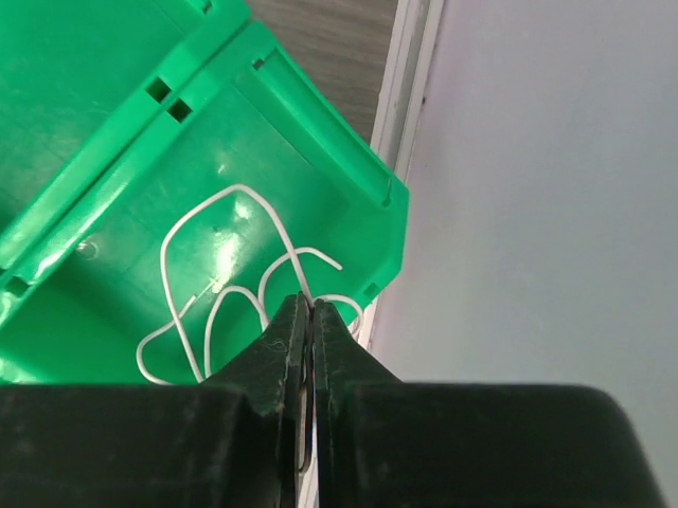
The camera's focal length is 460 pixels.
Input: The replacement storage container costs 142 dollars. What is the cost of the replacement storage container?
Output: 142 dollars
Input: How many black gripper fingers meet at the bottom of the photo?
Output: There are two black gripper fingers.
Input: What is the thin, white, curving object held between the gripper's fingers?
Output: It is a white cable or cord.
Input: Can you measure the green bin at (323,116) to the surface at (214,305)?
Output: 12.4 cm
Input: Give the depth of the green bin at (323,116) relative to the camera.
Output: 22.4 cm
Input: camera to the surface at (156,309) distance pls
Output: 25.2 cm
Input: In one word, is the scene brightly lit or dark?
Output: Bright
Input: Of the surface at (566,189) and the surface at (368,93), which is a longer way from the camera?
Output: the surface at (368,93)
